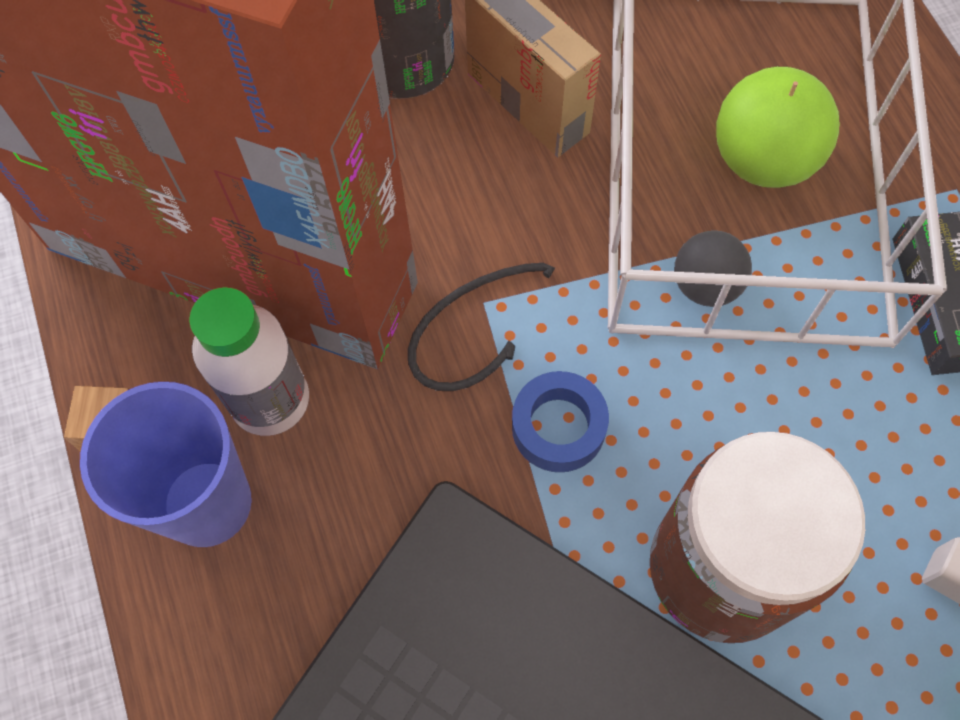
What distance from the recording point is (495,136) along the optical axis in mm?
652

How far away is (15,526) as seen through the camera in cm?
132.4

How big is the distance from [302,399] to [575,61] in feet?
0.78

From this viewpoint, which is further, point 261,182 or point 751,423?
point 751,423

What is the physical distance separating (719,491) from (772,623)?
72 mm

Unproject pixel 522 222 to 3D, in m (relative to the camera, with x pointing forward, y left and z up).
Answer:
(0.629, -0.025, 0.082)

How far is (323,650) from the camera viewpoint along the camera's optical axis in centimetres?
52.5

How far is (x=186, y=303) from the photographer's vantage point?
2.007ft

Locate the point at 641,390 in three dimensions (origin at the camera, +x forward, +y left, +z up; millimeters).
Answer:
(586, -90, -17)

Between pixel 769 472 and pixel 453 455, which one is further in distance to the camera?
pixel 453 455

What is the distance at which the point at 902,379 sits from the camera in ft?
1.92

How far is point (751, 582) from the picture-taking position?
1.403 ft

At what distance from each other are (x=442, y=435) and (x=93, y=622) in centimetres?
87.6

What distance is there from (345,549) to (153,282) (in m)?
0.19

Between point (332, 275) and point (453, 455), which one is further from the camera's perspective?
point (453, 455)

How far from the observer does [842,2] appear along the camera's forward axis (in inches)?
26.83

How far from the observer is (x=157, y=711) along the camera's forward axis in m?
0.53

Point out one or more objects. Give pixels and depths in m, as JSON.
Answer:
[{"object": "box", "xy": [533, 68], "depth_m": 0.594}]
